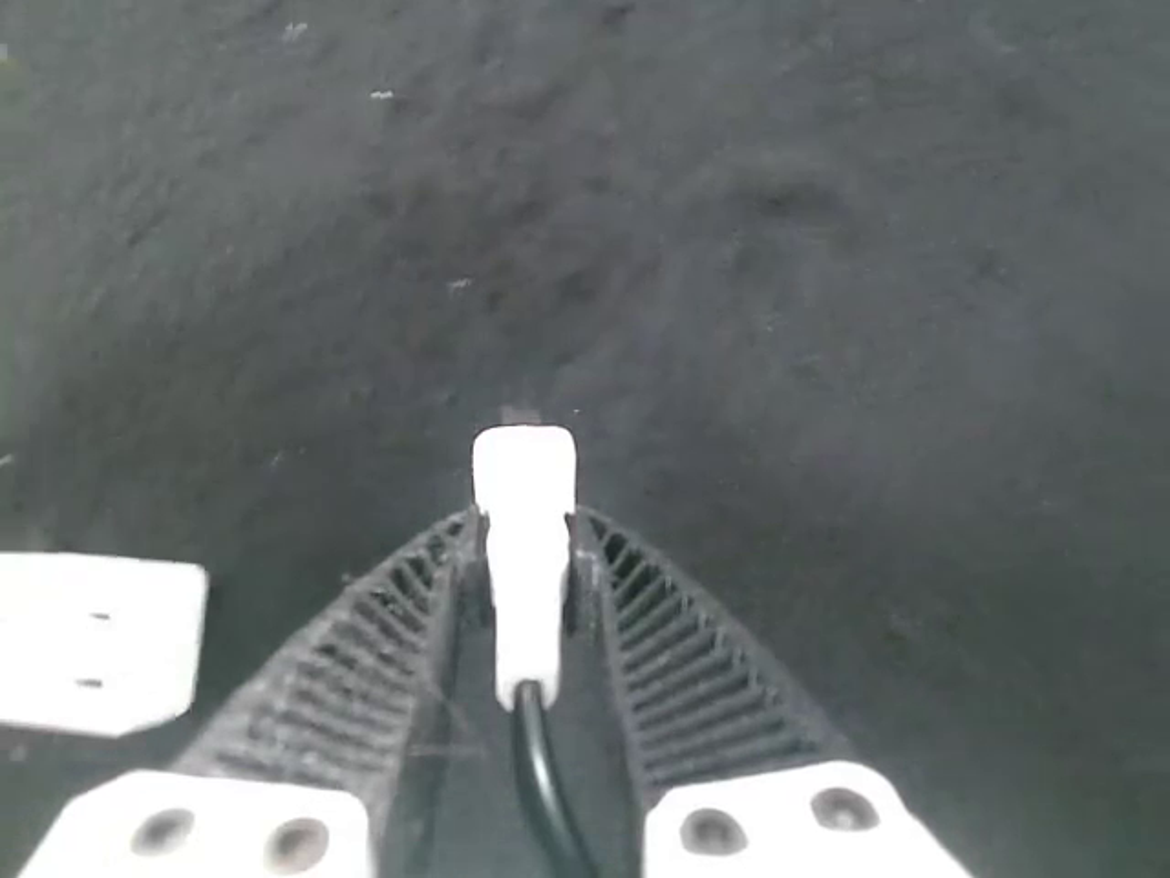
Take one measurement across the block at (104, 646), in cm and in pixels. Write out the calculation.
Real span ≈ 3.6 cm
Opposite edges: (104, 556), (104, 736)
Apparent span = 736 - 556 = 180 px
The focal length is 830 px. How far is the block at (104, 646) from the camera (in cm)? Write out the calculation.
Distance from the camera = focal length × real span / apparent span = 830 × 3.6 / 180 = 16.6 cm
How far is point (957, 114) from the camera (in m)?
0.18
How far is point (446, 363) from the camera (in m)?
0.18
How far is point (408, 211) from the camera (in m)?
0.18
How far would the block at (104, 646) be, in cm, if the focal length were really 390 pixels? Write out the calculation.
Distance from the camera = focal length × real span / apparent span = 390 × 3.6 / 180 = 7.8 cm
